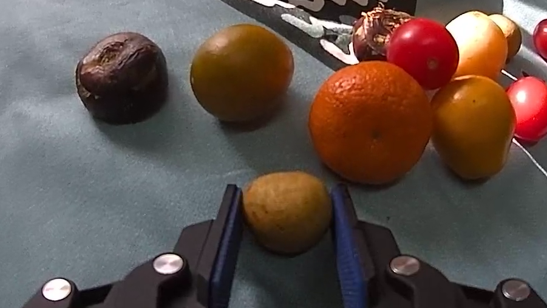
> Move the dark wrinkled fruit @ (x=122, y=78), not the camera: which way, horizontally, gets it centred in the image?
Right.
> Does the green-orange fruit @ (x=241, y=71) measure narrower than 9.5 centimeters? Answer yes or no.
Yes.
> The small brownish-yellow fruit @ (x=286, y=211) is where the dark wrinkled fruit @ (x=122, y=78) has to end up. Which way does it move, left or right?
Right.
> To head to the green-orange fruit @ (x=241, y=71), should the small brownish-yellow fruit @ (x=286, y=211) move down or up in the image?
Up.
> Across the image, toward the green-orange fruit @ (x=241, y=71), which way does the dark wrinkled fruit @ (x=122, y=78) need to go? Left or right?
Right.
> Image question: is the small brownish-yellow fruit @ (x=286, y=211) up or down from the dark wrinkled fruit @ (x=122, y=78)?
Down.
